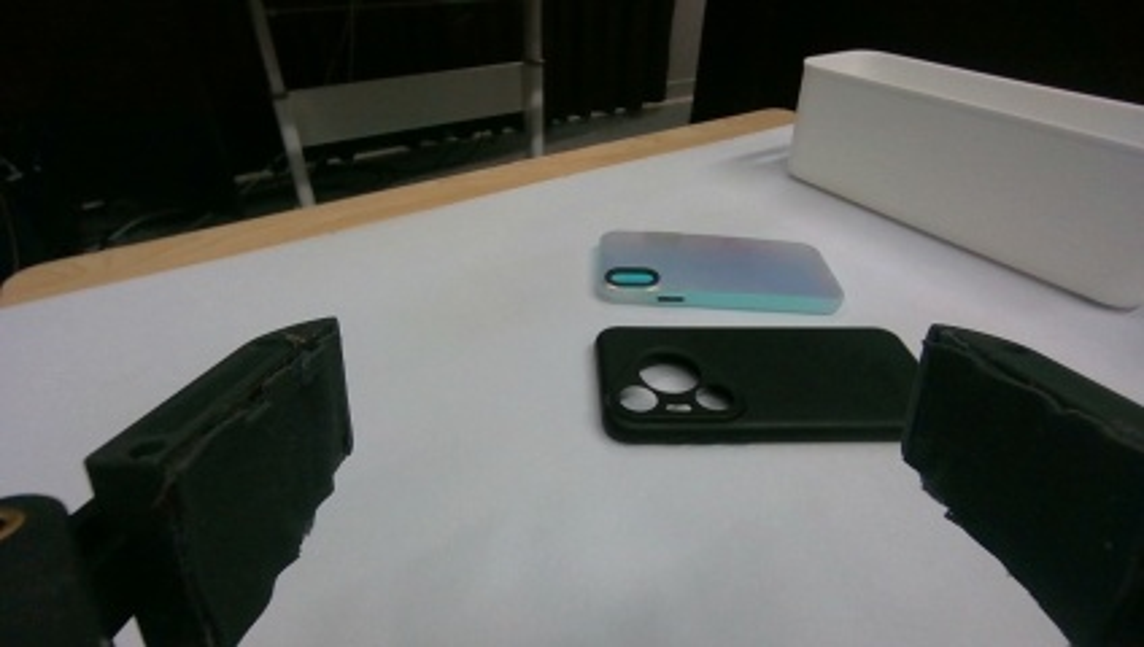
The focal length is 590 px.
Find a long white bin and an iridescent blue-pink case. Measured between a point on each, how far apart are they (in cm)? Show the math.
Long white bin: pixel (972, 168), depth ≈ 38.7 cm
Iridescent blue-pink case: pixel (721, 273), depth ≈ 36.1 cm
Difference in the image plane ≈ 18.9 cm
Depth difference = 38.7 − 36.1 = 2.6 cm
Distance = √(difference in the image plane² + depth difference²) = √(18.9² + 2.6²) = 19.1 cm
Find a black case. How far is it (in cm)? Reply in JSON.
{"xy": [754, 386], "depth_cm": 27.7}
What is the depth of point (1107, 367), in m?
0.313
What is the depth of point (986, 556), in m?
0.220
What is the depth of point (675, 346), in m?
0.301
